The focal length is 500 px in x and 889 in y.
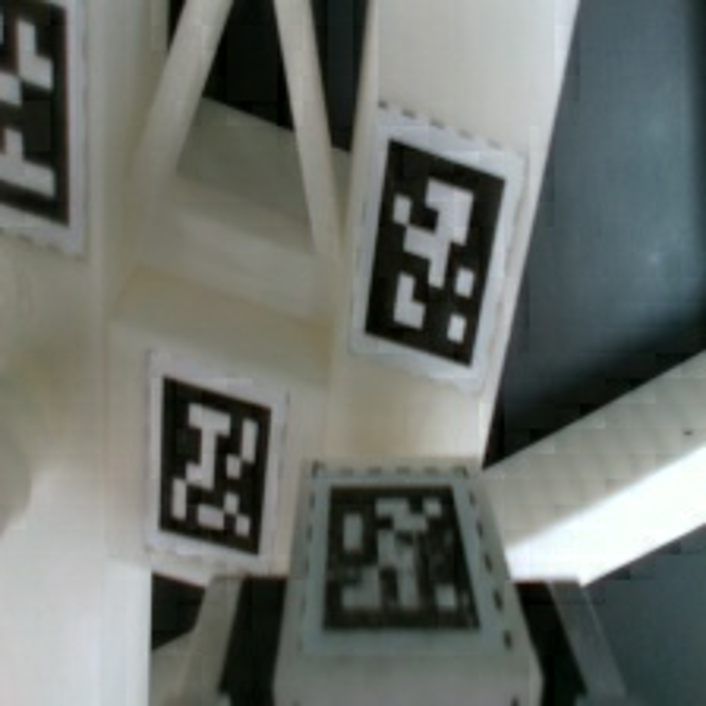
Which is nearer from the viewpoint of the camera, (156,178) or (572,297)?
(156,178)

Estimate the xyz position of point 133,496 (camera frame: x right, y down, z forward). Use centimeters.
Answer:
(-4.3, 1.6, 9.6)

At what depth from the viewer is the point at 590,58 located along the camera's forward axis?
17.2 centimetres

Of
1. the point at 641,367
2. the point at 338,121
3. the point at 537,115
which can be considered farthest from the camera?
the point at 641,367

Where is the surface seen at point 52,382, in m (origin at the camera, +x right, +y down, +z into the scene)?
(-0.056, 0.004, 0.092)

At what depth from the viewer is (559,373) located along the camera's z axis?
0.202 metres

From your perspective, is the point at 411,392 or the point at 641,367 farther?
the point at 641,367

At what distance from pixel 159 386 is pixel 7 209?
30 mm

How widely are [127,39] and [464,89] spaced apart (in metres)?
0.060

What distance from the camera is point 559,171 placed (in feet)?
0.598

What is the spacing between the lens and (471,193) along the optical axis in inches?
3.48

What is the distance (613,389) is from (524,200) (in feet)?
0.451

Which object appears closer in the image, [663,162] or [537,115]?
[537,115]

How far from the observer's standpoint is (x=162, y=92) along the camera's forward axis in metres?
0.092

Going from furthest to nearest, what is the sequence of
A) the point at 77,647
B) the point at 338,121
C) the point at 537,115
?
the point at 338,121, the point at 77,647, the point at 537,115

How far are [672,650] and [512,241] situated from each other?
21.8 cm

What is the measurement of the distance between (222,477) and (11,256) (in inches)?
1.68

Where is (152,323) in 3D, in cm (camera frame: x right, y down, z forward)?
(-3.8, -0.3, 9.3)

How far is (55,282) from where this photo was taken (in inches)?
3.50

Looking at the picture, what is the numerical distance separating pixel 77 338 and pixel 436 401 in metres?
0.067

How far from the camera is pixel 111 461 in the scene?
0.307 ft

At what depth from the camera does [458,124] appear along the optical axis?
86 millimetres

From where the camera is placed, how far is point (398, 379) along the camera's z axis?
0.314 ft
